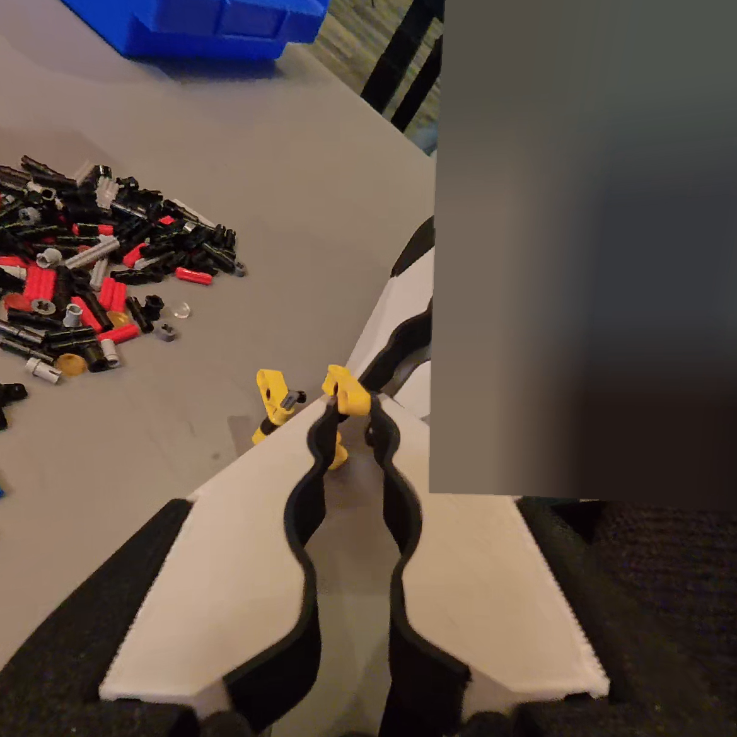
The extra depth of the grey table seen at (121, 475) over the spot at pixel (34, 546) is 2.8 cm.
The camera is separated from the spot at pixel (355, 302) by 31.5 cm.
The depth of the pin seen at (275, 403) is 19.1 cm.
The spot at pixel (137, 398) sits 18.6 cm from the camera.
